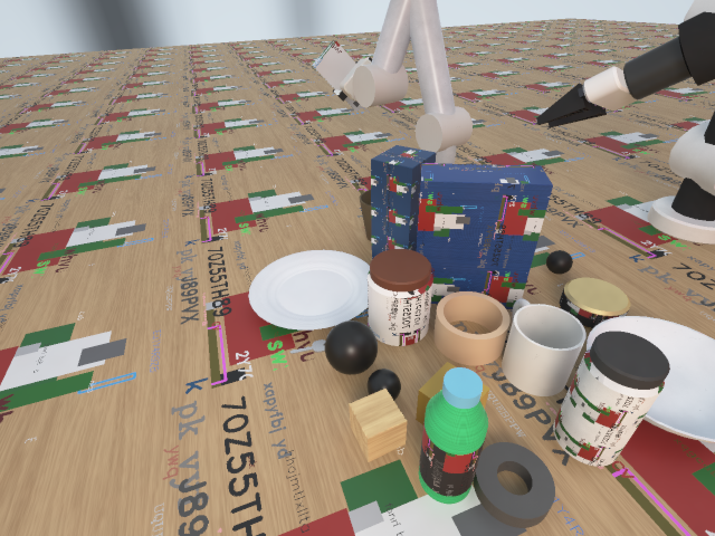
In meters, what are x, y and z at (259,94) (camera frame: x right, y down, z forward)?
(-0.479, -0.850, 1.909)

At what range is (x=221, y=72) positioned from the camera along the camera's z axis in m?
2.500

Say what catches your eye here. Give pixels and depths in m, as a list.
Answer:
- box (396, 198): 0.589 m
- plate (311, 289): 0.638 m
- ball (351, 347): 0.459 m
- cube (378, 424): 0.392 m

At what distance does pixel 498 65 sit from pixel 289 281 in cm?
234.3

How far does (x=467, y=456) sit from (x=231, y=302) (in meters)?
0.433

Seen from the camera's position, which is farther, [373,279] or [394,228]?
[394,228]

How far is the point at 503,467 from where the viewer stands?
39.0 cm

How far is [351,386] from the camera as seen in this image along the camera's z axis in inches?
19.06

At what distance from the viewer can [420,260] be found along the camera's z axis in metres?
0.509

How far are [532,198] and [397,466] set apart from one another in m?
0.350

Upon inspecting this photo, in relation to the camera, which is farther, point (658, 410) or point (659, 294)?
point (659, 294)

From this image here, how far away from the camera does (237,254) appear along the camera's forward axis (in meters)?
0.740

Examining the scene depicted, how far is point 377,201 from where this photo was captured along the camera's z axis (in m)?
0.614

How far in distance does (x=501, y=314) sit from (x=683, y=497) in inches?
9.64

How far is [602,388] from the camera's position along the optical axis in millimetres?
339

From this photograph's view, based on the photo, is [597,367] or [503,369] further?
[503,369]

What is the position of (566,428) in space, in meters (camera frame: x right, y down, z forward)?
(0.211, 0.161, 0.393)

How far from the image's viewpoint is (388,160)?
57.4cm
